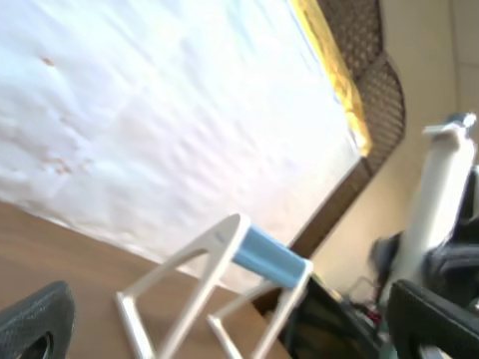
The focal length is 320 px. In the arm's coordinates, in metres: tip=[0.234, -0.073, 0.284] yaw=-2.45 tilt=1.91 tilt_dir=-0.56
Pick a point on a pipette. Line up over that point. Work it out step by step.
Pipette: pixel (441, 200)
Going straight down, the gripper lands: below the image
Error right in the image ≈ 0.102 m
Error up in the image ≈ 0.159 m
Image right, in the arm's axes = (cos(yaw), sin(yaw)) = (cos(-2.45), sin(-2.45)) = (-0.770, -0.638)
Image up, in the arm's axes = (-sin(yaw), cos(yaw)) = (0.638, -0.770)
Move = error right × image right + error up × image up = 0.102 × (-0.770, -0.638) + 0.159 × (0.638, -0.770) = (0.023, -0.188) m
Goal = tip + move = (0.234, -0.073) + (0.023, -0.188) = (0.257, -0.261) m
Length of the move = √(0.023² + (-0.188)²) = 0.189 m
Lined up before the move (within 0.02 m)? 0.189 ≥ 0.02, so no
